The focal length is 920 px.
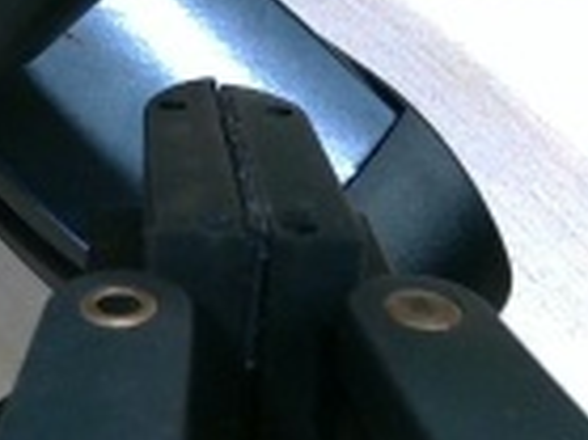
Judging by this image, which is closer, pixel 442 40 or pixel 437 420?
pixel 437 420

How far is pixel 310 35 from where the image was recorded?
4.97 inches

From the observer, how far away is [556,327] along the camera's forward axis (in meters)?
0.134

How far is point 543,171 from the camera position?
14.3 cm

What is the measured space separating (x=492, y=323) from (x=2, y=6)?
0.042 metres

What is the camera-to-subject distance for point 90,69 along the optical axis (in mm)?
119

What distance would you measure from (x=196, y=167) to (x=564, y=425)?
0.036m

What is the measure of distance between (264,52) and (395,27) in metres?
0.033

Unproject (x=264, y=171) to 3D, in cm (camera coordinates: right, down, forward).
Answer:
(-0.3, -0.4, 8.3)

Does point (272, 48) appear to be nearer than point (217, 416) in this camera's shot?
No

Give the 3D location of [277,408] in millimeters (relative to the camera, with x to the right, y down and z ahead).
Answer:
(-2, 15, 77)

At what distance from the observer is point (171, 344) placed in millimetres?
62

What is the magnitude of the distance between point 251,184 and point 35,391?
0.096ft

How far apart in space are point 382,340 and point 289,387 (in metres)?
0.013

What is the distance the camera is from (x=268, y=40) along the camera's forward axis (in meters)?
0.125

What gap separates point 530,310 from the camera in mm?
134

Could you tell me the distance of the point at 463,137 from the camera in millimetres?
143

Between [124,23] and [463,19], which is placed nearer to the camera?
[124,23]

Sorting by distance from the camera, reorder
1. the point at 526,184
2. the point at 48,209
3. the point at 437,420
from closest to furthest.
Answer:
the point at 437,420 < the point at 48,209 < the point at 526,184

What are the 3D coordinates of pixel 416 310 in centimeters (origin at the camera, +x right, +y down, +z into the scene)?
(0.9, 0.6, 7.1)

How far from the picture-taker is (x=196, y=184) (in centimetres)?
7.9

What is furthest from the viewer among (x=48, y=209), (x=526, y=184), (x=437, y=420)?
(x=526, y=184)

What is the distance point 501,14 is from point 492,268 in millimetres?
48
